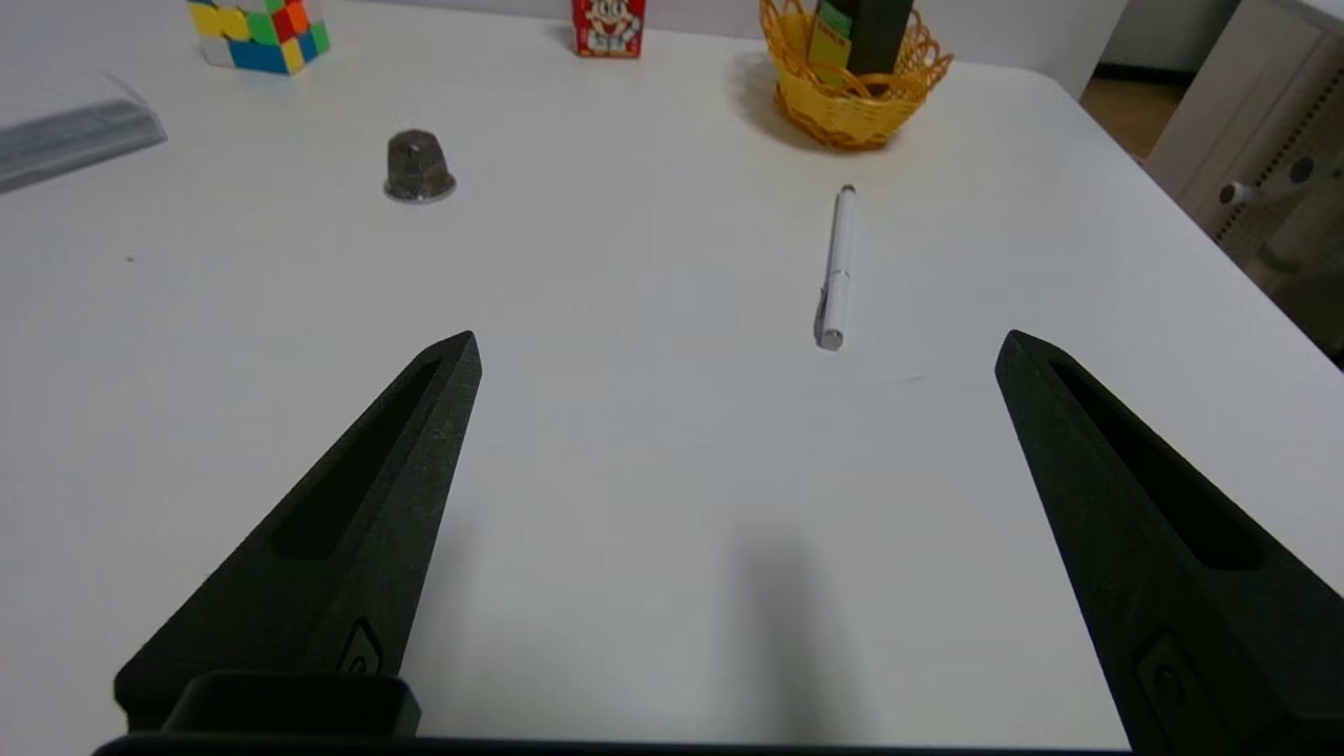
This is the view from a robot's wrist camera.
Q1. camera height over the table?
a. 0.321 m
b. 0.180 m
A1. b.

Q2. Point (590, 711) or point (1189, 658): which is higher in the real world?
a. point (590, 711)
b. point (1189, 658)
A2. b.

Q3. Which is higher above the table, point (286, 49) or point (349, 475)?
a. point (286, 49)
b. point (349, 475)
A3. b.

